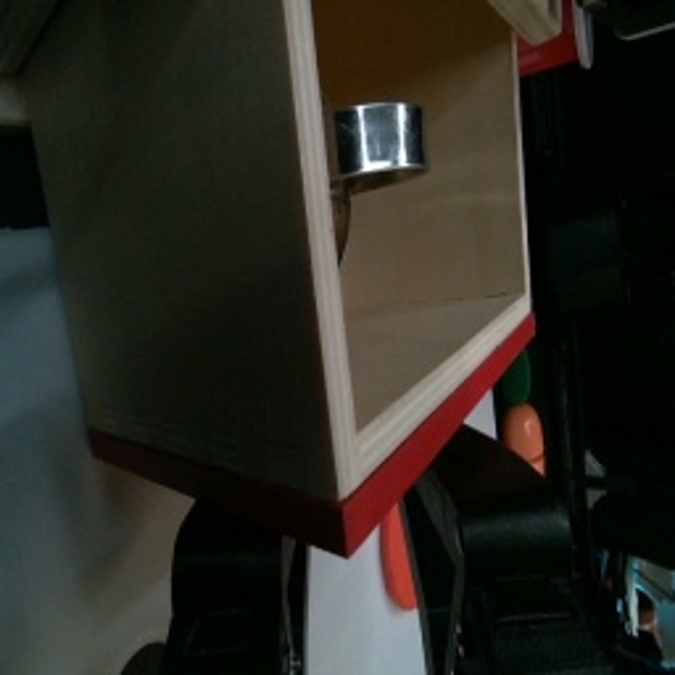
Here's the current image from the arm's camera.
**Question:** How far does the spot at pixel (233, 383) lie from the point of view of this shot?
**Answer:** 7.1 centimetres.

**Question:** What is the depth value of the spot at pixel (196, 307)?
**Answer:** 7.4 centimetres.

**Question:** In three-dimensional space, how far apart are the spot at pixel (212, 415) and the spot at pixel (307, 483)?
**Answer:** 2.3 centimetres.

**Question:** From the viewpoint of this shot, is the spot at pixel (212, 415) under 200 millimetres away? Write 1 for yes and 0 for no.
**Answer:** 1

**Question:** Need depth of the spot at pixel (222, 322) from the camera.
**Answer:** 7.0 centimetres.

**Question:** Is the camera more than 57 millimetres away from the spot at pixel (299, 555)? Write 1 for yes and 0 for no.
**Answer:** 1

